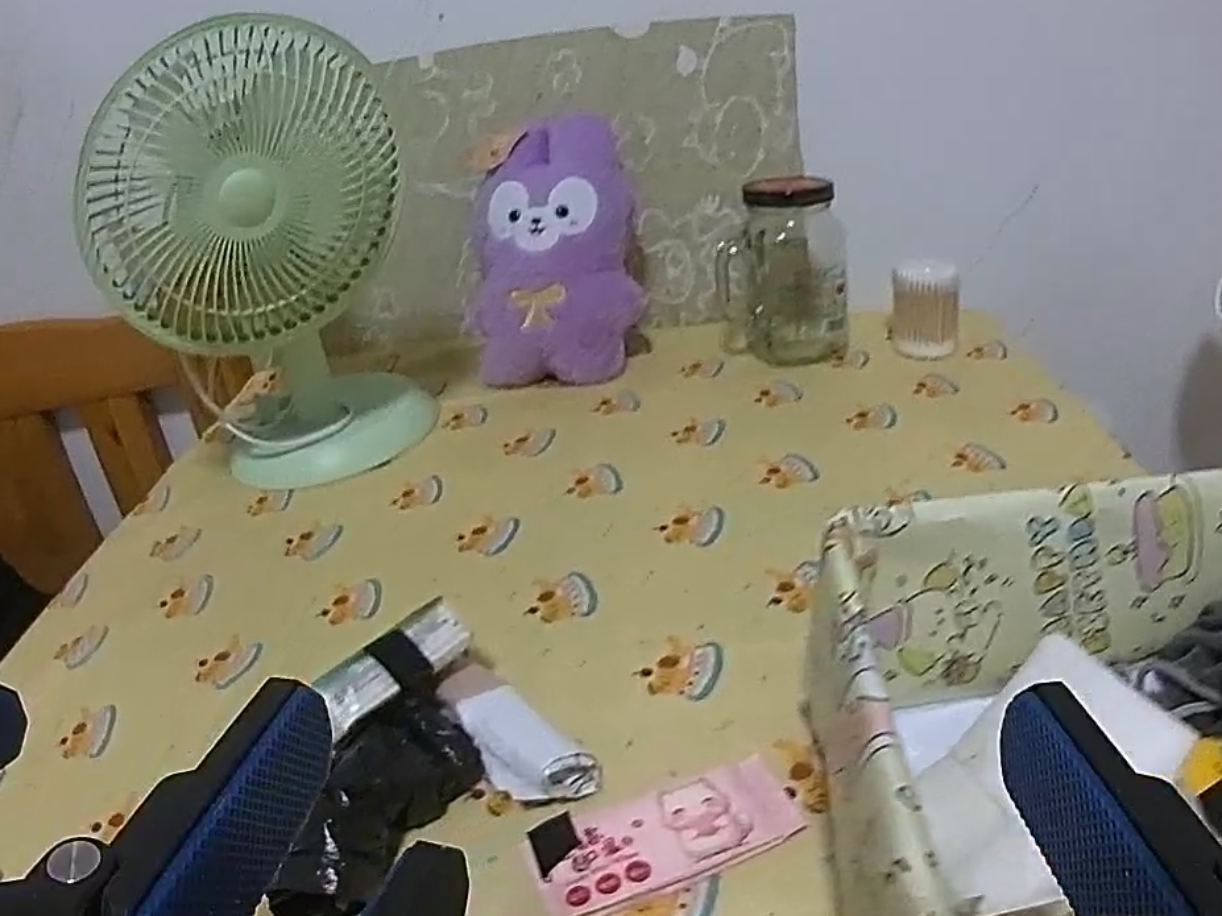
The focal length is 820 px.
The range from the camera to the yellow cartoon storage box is 26.9 centimeters.
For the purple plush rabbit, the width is 12.4 centimeters.
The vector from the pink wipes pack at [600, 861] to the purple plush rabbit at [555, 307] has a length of 45.9 centimeters.
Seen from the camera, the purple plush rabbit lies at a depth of 63.0 centimeters.
